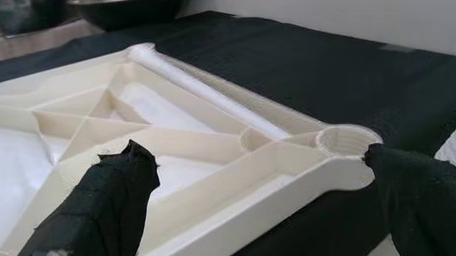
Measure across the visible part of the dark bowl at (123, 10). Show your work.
Physical size ≈ 29.0 cm
Opposite edges: (78, 11), (180, 10)
Apparent size = √((180 - 78)² + (11 - 10)²) = 102 px
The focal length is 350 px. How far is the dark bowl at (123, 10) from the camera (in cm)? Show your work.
Depth = focal length × physical size / apparent size = 350 × 29.0 / 102 = 99.5 cm
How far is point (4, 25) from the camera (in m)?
1.10
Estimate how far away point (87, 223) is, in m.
0.06
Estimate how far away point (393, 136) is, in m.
0.37
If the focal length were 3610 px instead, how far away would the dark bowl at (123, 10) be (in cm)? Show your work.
Depth = focal length × physical size / apparent size = 3610 × 29.0 / 102 = 1026.4 cm
